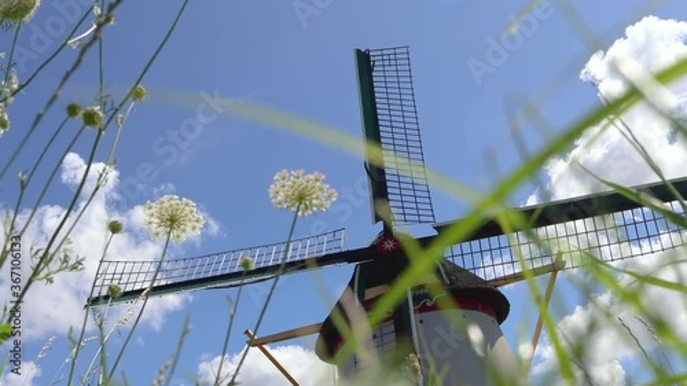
When you look at this photo, can you tell me which of the two, the green stem at pixel (61,225) or the white flower head at pixel (301,193), is positioned farther away from the camera that took it?

The white flower head

Measure the white flower head at pixel (301,193) to the green stem at pixel (61,225), straight line.

~400 millimetres

